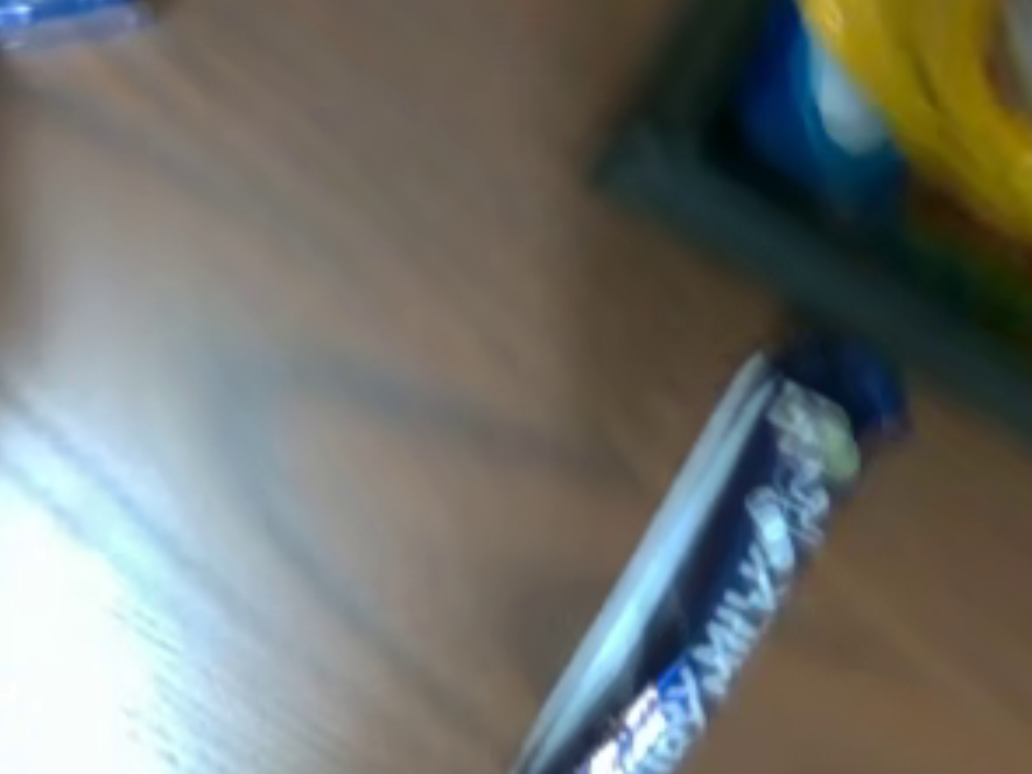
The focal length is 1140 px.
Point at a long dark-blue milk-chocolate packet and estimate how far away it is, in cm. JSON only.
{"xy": [806, 422], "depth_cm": 26.1}
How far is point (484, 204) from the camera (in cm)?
26.7
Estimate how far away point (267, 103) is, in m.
0.260
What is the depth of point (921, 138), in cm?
20.8
